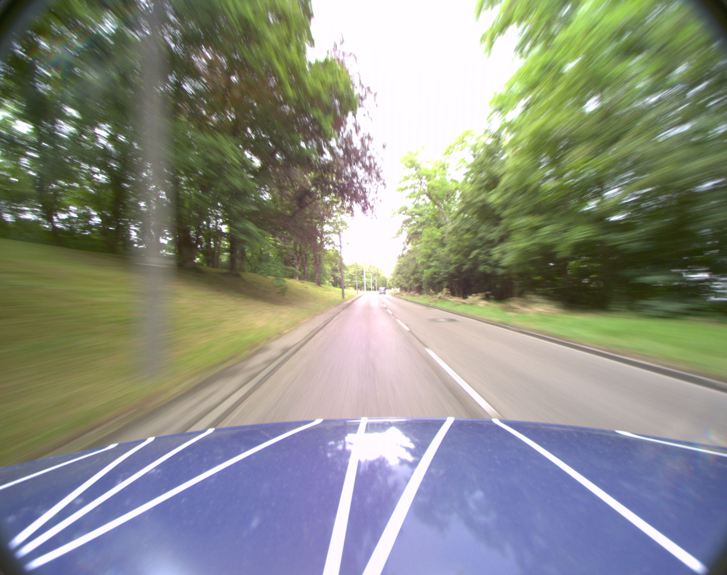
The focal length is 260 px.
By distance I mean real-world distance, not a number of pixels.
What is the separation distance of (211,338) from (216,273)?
45.0ft

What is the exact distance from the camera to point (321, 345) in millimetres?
7718

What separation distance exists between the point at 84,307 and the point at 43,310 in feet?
2.62

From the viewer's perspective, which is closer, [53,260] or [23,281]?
[23,281]

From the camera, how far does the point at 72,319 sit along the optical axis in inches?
214

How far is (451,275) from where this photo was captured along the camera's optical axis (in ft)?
75.2

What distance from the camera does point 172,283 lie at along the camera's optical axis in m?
11.1

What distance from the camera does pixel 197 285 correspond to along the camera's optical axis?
40.7 ft

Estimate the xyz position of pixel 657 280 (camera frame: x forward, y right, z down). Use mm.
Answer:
(6959, 7975, -258)

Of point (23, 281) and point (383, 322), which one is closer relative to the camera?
point (23, 281)

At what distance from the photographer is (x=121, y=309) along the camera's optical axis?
6.67 metres

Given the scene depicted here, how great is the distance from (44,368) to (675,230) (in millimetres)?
13929

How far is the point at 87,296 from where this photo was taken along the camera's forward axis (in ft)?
21.7

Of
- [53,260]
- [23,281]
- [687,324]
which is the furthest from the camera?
[53,260]

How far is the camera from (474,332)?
901 cm

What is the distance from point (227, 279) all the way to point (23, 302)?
42.8ft

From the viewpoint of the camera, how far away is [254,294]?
52.5 feet

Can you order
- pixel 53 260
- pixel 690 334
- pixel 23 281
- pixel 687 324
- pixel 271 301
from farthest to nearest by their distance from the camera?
pixel 271 301 → pixel 53 260 → pixel 687 324 → pixel 23 281 → pixel 690 334

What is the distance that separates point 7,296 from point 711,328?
15845mm

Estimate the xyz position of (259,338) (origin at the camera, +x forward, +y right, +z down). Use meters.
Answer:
(7.93, -3.28, 1.48)

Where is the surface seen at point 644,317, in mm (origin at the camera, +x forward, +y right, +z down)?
(7747, 8471, 822)

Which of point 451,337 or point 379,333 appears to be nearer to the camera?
point 451,337

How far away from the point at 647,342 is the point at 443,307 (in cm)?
1163
